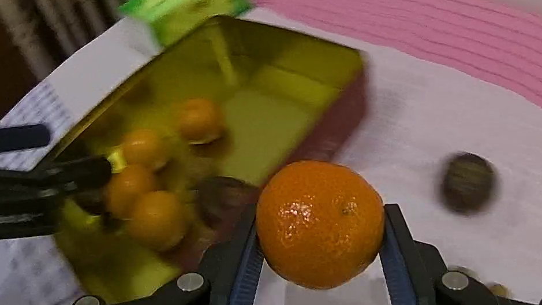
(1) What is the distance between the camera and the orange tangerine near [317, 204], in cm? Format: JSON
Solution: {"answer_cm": 10}
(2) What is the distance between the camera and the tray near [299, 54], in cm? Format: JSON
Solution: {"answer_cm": 30}
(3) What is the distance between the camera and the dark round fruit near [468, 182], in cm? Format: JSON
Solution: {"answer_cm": 20}
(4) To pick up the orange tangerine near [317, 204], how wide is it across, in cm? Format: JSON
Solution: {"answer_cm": 4}
